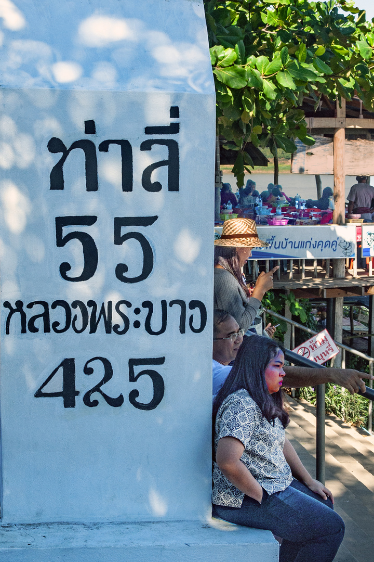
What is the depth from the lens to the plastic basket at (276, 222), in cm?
1043.0
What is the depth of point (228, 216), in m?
10.09
